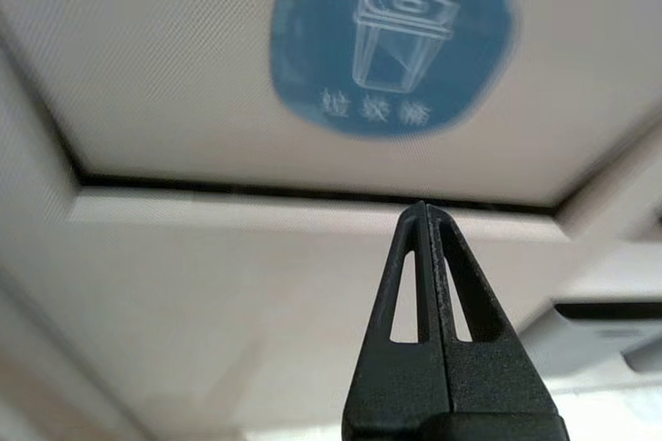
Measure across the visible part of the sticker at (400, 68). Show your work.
Physical size ≈ 9.3 cm
Opposite edges: (271, 68), (497, 68)
Size in pixels = 497 − 271 = 226 px
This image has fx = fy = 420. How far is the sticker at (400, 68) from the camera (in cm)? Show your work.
Depth = focal length × physical size ÷ size in pixels = 420 × 9.3 ÷ 226 = 17.3 cm
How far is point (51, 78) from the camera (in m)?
0.146
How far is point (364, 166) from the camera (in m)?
0.215
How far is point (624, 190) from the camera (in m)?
0.269
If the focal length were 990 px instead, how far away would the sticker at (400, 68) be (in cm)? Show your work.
Depth = focal length × physical size ÷ size in pixels = 990 × 9.3 ÷ 226 = 40.7 cm
